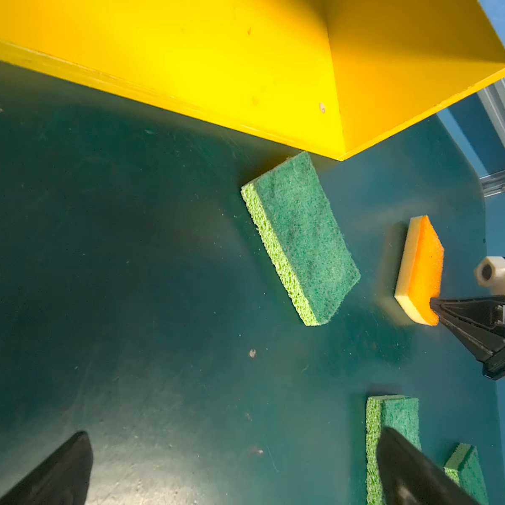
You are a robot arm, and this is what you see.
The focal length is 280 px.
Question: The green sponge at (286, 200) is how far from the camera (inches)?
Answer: around 8.1 in

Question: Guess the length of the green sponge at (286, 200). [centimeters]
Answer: around 11.5 cm

